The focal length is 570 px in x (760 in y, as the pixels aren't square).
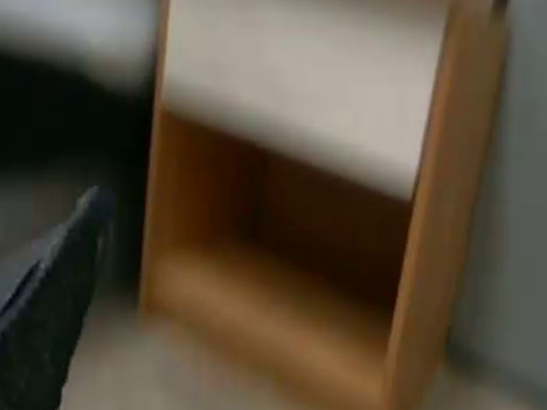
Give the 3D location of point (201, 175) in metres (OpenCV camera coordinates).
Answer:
(-0.106, -0.033, 0.870)

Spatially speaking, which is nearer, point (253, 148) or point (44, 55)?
point (44, 55)

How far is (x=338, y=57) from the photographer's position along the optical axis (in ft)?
1.952

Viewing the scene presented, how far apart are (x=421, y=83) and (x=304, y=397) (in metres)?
0.320

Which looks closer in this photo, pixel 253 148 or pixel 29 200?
pixel 29 200

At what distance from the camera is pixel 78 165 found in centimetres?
75.9

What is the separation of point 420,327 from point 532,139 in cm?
28.4

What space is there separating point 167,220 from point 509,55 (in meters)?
0.517

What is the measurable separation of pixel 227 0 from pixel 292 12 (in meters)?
0.089

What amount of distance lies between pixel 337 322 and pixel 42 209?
1.297 ft

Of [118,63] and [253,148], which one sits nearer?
[118,63]

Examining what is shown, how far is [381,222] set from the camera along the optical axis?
2.956ft

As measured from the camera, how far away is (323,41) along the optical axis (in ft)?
1.974

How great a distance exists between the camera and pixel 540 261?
793 mm

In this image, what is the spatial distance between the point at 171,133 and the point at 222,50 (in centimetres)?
15.7

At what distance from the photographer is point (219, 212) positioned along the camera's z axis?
0.924m

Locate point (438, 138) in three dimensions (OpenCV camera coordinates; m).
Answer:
(0.167, -0.050, 0.561)

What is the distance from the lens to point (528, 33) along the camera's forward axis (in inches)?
30.30

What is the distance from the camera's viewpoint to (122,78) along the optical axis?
0.771 metres

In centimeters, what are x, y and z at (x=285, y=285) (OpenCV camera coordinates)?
(2.0, 9.0, 84.2)

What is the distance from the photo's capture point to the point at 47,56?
676mm
